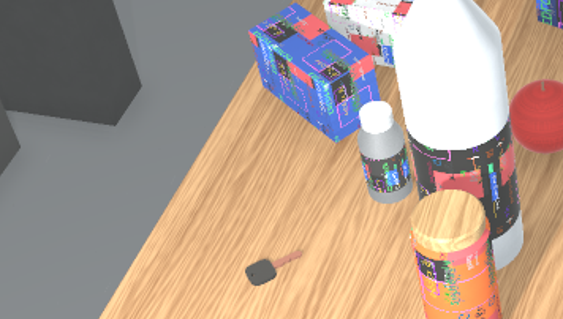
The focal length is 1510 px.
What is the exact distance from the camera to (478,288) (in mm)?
1224

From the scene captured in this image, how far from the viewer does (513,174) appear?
4.242 feet

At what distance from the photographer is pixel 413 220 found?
3.962ft

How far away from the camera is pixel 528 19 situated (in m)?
1.59

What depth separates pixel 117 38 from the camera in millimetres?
2964

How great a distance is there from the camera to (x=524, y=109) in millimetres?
1401
